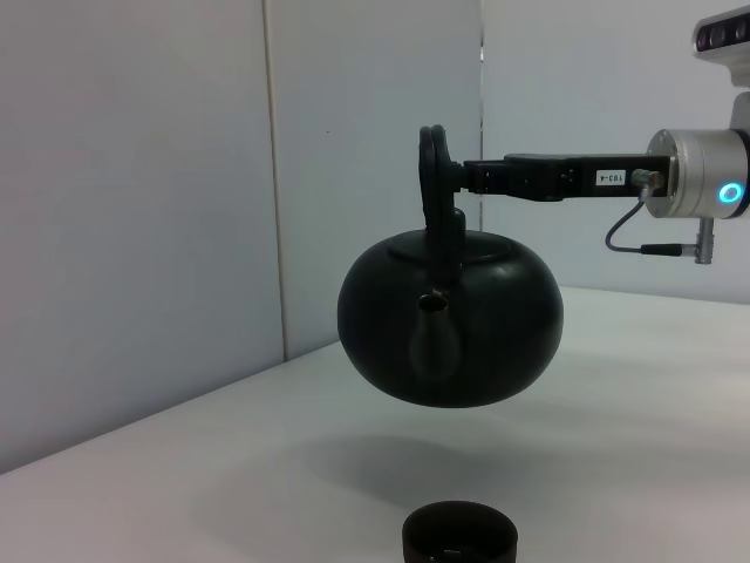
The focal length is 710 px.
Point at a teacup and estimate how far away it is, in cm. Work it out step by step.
Pixel: (459, 538)
Edges: (402, 531), (517, 531)
Size in the image = 517 - 402 = 115 px
Actual size ≈ 5.1 cm
Distance = focal length · actual size / size in the image = 710 · 5.1 / 115 = 31.5 cm
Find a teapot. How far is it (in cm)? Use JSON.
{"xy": [451, 323], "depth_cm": 34.3}
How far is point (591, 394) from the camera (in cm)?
54.5
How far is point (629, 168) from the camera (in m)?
0.387
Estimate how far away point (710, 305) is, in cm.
78.6
